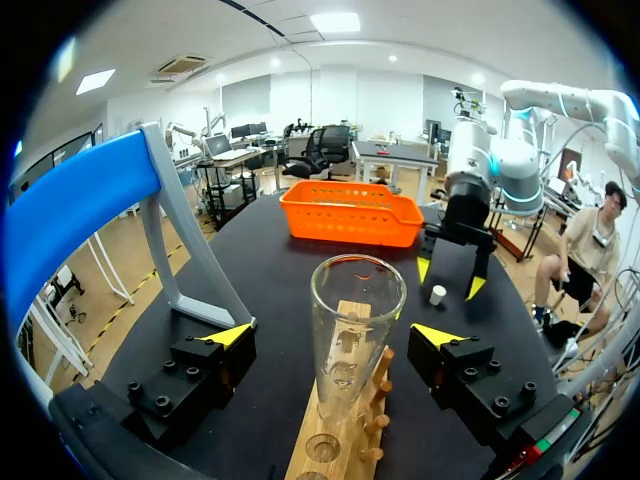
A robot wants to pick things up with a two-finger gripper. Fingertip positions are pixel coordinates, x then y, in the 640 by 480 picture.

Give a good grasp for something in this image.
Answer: [[424, 293], [446, 304]]

